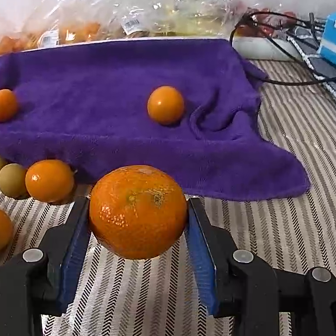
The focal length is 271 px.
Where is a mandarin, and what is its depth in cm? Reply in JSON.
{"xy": [138, 210], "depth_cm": 10.0}
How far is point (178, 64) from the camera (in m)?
0.33
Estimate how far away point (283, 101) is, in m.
0.26
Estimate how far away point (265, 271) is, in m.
0.07
